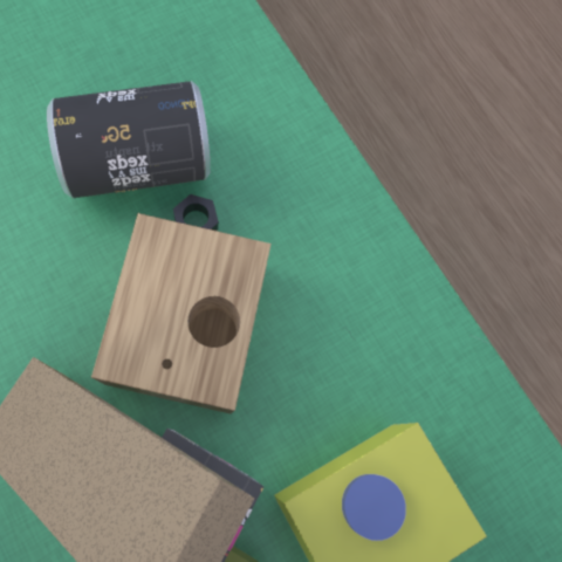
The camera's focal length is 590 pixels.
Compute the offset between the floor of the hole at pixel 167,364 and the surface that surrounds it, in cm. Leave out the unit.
1.0
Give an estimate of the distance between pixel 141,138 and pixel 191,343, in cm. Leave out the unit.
14.8
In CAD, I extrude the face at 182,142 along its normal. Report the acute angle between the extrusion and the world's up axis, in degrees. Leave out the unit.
39
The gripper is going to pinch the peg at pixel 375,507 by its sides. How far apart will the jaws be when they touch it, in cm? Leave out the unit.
3.8
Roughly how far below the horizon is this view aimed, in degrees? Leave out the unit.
73
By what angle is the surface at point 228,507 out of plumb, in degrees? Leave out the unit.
44
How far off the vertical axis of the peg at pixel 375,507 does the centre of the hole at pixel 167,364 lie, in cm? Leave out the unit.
15.8
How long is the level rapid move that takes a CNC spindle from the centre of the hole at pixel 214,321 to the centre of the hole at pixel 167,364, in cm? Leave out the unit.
4.2
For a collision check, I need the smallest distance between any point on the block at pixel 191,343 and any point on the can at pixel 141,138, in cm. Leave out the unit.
3.0
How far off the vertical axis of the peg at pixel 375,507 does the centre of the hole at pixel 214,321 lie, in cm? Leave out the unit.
15.4
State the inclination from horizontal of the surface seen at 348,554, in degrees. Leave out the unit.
0
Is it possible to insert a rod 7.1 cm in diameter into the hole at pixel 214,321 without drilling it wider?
Nope.
